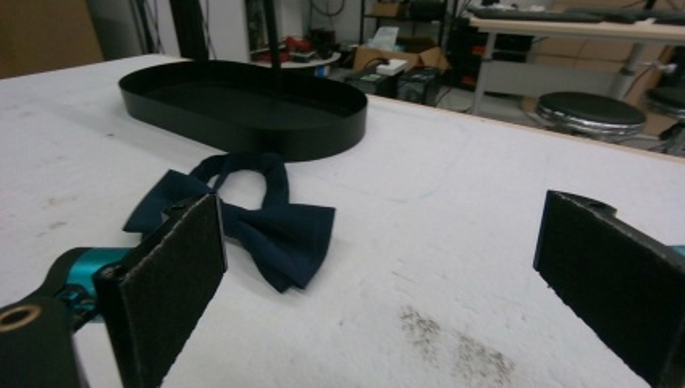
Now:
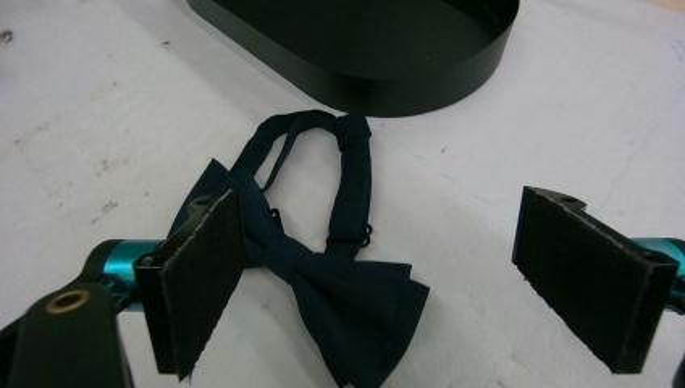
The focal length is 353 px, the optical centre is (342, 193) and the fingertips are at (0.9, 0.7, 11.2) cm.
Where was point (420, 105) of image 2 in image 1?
[317, 151]
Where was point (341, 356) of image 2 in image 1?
[280, 267]
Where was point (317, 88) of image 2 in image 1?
[242, 145]
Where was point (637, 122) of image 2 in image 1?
[448, 154]
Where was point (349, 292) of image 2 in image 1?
[282, 221]
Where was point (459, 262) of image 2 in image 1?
[356, 221]
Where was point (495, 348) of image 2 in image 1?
[387, 257]
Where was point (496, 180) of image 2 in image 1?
[373, 183]
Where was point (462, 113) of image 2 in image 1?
[346, 158]
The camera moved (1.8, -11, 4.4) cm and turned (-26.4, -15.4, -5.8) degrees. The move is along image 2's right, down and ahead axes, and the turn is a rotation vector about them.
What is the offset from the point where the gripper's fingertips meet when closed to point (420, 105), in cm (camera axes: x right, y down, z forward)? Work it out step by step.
Match in image 1: (317, 151)
Lens distortion: small
Without the rotation = (317, 151) rotated by (26.4, 15.4, 5.8) degrees = (434, -39)
Disparity in y = -39 − 105 = -144 px
Pixels from centre = -39 − 193 = -232 px
Depth = (focal length × move down − pixels from centre × move ahead) / disparity = (353 × (-11) − (-232) × 4.4) / (-144) = (-3883 − (-1020.8)) / (-144) = -2862.2 / (-144) = 19.9 cm
Right of the camera = (x − centre x) × depth / focal length = (420 − 342) × 19.9 / 353 = 4.4 cm
Down from the camera = (y − centre y) × depth / focal length = (105 − 193) × 19.9 / 353 = -5.0 cm
From the fingertips = (right, down, depth) − fingertips = (4.4, -5.0, 19.9) − (0.9, 0.7, 11.2) = (3.5, -5.7, 8.7) cm
Would the fingertips close on that exact spot? no
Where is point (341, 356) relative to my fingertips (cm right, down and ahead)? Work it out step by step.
Match in image 1: (280, 267)
Lens distortion: small
Without the rotation = (280, 267) rotated by (26.4, 15.4, 5.8) degrees = (378, 99)
Disparity in y = 99 − 356 = -257 px
Pixels from centre = 99 − 193 = -94 px
Depth = (focal length × move down − pixels from centre × move ahead) / disparity = (353 × (-11) − (-94) × 4.4) / (-257) = (-3883 − (-413.6)) / (-257) = -3469.4 / (-257) = 13.5 cm
Right of the camera = (x − centre x) × depth / focal length = (341 − 342) × 13.5 / 353 = 0.0 cm
Down from the camera = (y − centre y) × depth / focal length = (356 − 193) × 13.5 / 353 = 6.2 cm
From the fingertips = (right, down, depth) − fingertips = (0.0, 6.2, 13.5) − (0.9, 0.7, 11.2) = (-0.9, 5.5, 2.3) cm
Would the fingertips close on that exact spot? no
